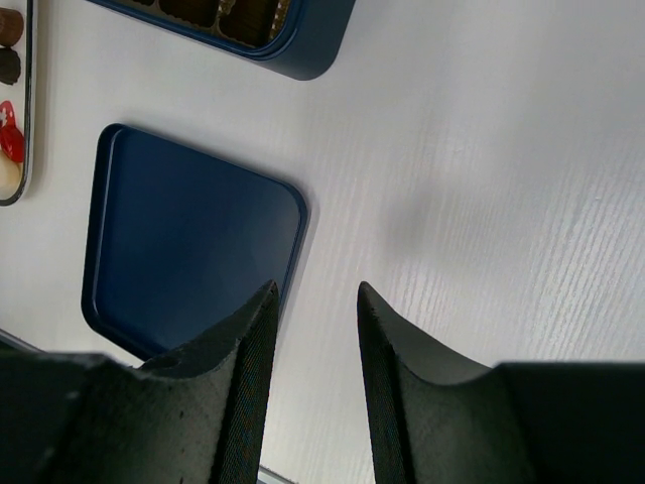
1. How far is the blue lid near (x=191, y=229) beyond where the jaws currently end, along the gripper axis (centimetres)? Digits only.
11.7
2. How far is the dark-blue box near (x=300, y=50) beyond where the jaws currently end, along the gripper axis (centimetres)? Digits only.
12.2
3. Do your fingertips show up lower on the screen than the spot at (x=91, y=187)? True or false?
true
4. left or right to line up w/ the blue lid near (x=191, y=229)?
left
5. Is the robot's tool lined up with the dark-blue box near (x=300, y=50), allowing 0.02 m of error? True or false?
false
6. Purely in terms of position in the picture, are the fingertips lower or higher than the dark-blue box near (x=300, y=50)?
lower
